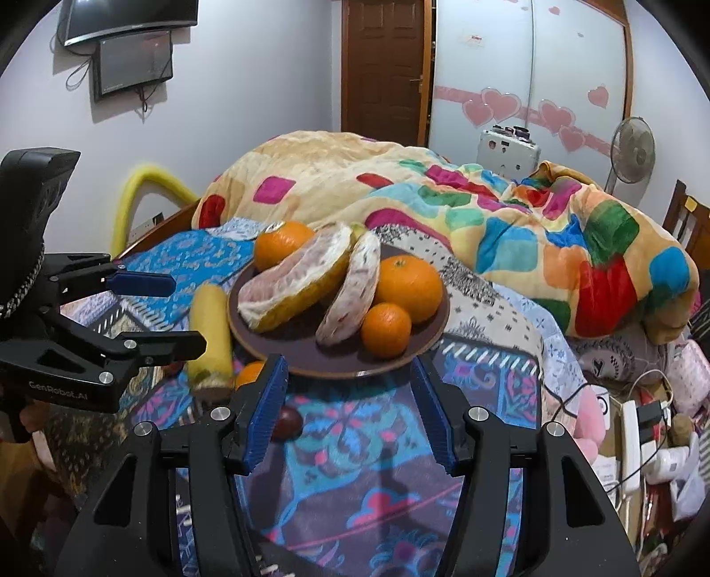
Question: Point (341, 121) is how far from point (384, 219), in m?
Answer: 2.504

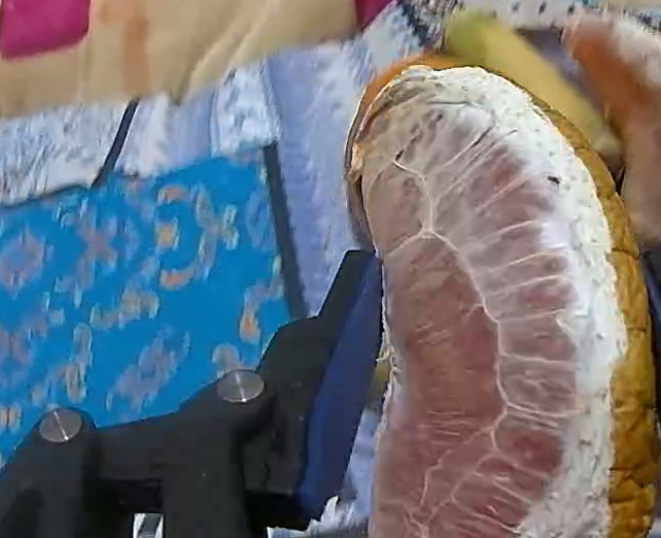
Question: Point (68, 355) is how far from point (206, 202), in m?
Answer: 0.095

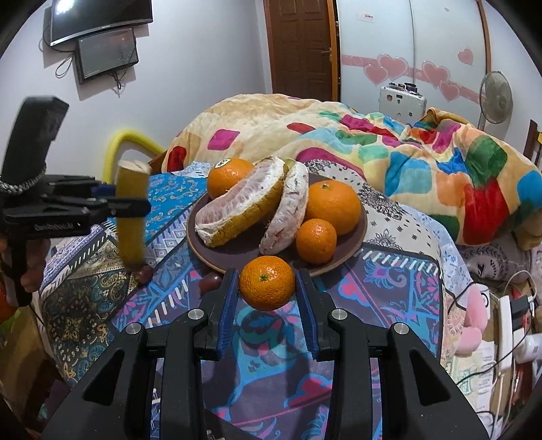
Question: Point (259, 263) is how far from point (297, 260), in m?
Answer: 0.069

